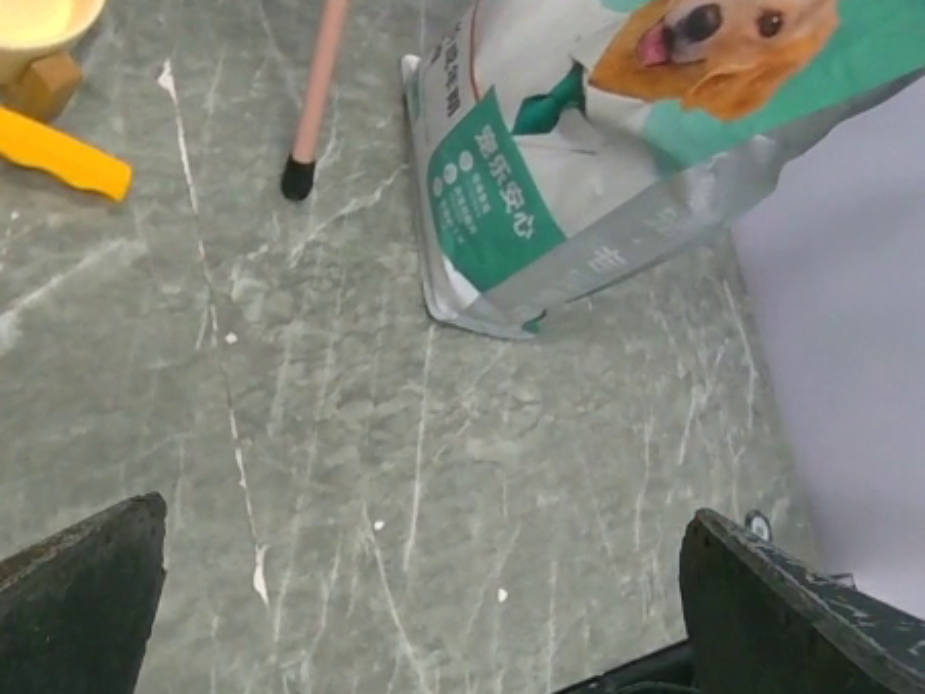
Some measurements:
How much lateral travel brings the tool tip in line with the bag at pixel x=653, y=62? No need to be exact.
right by 10 cm
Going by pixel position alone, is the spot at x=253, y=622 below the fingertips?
yes
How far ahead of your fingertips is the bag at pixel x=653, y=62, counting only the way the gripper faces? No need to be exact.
35 cm
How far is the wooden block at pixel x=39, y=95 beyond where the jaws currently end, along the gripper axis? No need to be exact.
32 cm
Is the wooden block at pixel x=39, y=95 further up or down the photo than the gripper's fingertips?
up
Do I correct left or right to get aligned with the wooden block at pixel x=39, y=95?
left
